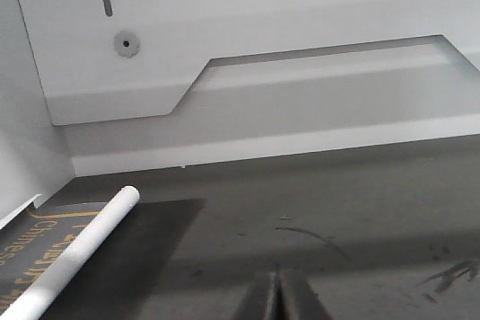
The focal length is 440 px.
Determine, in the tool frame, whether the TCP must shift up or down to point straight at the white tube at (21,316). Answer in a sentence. In the gripper's own frame, pointing straight at the white tube at (21,316) requires the gripper to move down.
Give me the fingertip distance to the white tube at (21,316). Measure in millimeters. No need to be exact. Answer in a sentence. The straight-line distance between the gripper tips and the white tube at (21,316) is 447 mm.
